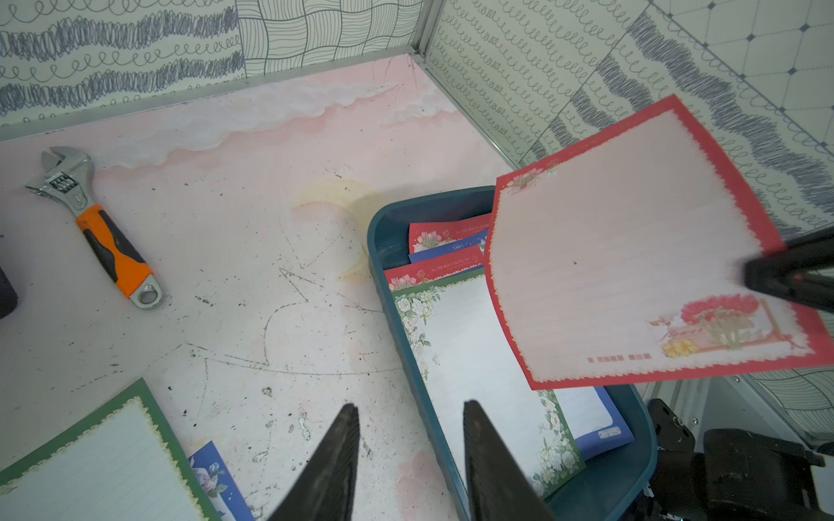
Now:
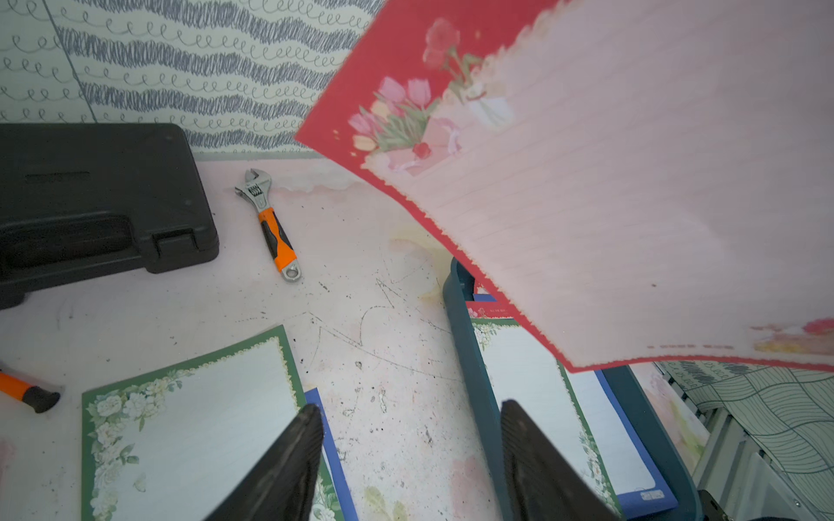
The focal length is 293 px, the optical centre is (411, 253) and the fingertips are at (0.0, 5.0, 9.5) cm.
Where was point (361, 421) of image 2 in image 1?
[278, 462]
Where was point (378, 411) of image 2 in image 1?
[300, 441]
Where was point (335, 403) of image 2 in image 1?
[241, 452]
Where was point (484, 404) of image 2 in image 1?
[421, 391]
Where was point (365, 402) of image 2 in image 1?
[282, 436]
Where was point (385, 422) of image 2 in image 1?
[310, 452]
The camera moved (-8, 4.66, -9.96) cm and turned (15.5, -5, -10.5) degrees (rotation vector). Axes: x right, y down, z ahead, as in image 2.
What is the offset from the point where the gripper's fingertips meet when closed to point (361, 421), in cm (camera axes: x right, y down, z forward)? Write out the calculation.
Match in image 1: (278, 462)
Lens distortion: small
Without the rotation = (278, 462) rotated by (-15.5, 5, 10.5) degrees = (227, 562)
Shift in y = 562 - 421 = 141 px
Pixels from centre = 562 - 253 = 309 px
Depth = (focal length * move down - pixels from centre * move ahead) / shift = (293 * 4.66 - 309 * (-9.96)) / 141 = (1365.38 - (-3077.64)) / 141 = 4443.02 / 141 = 31.5 cm
Right of the camera: about -5.4 cm
Down from the camera: about 16.9 cm
Offset = (right, down, depth) - fingertips = (-5.4, 16.9, 31.5) - (0.0, 5.0, 9.5) = (-5.4, 11.9, 22.0) cm
Between the fingers? no
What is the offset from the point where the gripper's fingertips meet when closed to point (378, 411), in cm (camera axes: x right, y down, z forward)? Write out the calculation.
Match in image 1: (300, 441)
Lens distortion: small
Without the rotation = (300, 441) rotated by (-15.5, 5, 10.5) degrees = (259, 539)
Shift in y = 539 - 411 = 128 px
Pixels from centre = 539 - 253 = 286 px
Depth = (focal length * move down - pixels from centre * move ahead) / shift = (293 * 4.66 - 286 * (-9.96)) / 128 = (1365.38 - (-2848.56)) / 128 = 4213.94 / 128 = 32.9 cm
Right of the camera: about -3.6 cm
Down from the camera: about 16.6 cm
Offset = (right, down, depth) - fingertips = (-3.6, 16.6, 32.9) - (0.0, 5.0, 9.5) = (-3.6, 11.6, 23.4) cm
Between the fingers? no
